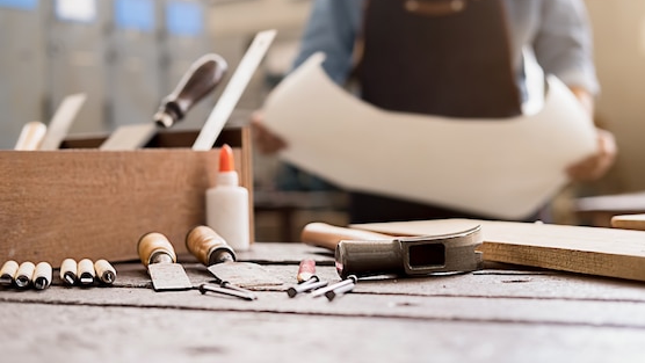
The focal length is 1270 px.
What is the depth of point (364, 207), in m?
1.99
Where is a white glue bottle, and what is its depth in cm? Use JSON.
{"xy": [229, 204], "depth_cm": 146.6}
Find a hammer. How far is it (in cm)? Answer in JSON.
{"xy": [397, 251], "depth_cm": 118.8}
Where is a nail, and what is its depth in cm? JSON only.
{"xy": [226, 291], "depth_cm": 112.9}
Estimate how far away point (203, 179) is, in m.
1.49
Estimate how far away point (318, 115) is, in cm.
184.8
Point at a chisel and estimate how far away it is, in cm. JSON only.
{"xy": [172, 104], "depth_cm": 150.8}
